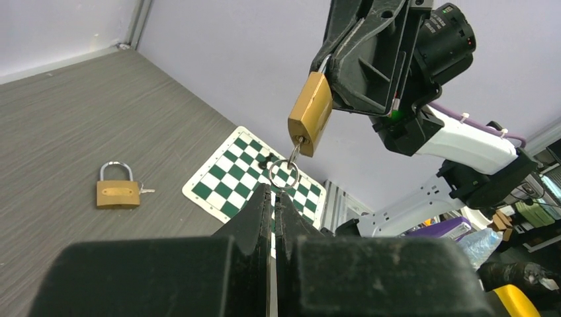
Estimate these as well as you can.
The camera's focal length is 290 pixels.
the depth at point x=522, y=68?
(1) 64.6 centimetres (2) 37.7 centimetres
1
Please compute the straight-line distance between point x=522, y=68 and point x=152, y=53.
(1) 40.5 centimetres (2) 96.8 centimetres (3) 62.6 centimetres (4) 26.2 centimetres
2
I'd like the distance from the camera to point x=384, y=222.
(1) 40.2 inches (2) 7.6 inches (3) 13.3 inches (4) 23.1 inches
4
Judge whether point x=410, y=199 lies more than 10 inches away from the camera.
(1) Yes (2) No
1
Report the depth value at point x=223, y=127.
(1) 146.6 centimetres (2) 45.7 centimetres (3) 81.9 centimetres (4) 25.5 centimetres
3
